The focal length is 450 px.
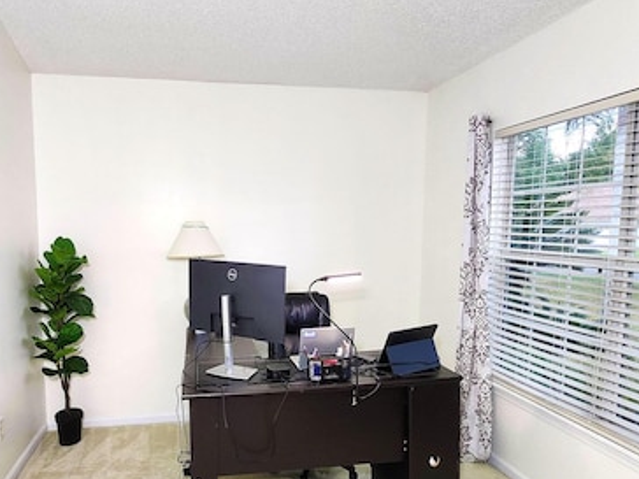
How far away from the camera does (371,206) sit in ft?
12.8

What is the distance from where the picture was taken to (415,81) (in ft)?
12.3

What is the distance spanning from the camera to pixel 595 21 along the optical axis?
99.3 inches

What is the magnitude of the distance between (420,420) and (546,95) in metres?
1.91

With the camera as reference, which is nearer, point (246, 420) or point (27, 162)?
point (246, 420)

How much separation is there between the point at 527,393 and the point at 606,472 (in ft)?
1.93

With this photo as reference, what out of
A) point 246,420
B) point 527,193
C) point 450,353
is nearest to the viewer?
point 246,420

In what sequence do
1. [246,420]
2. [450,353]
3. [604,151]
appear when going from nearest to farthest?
[246,420] → [604,151] → [450,353]

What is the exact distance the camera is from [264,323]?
2127 mm

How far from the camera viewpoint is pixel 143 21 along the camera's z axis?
8.20ft

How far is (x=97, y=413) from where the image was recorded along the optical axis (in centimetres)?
321

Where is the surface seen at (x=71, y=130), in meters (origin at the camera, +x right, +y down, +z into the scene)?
(-1.84, -0.79, 3.18)

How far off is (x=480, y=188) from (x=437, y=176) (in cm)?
75

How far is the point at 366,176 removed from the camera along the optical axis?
390 centimetres

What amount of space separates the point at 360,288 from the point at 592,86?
2.05 m

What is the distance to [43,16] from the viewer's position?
238 centimetres

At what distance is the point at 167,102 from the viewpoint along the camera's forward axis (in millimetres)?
3389

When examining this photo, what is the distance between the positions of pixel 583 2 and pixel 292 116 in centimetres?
189

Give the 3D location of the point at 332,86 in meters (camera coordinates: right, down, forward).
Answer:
(0.06, -1.18, 3.77)

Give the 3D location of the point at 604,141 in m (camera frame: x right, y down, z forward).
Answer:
(1.36, -0.46, 2.52)

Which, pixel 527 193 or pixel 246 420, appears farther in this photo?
pixel 527 193

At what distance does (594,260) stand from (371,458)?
58.5 inches
